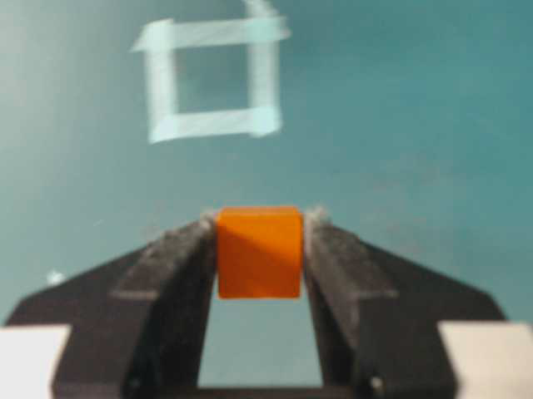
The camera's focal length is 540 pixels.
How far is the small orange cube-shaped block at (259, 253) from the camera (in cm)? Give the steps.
Physical size ~ 2.6 cm
Edge pixels: (259, 207), (260, 298)
Apparent size = sqrt((260 - 259)**2 + (298 - 207)**2) = 91 px
Depth = focal length * physical size / apparent size = 540 * 2.6 / 91 = 15.4 cm
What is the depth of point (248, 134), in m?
0.284
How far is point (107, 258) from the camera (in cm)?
28.8
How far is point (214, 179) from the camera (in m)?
0.285
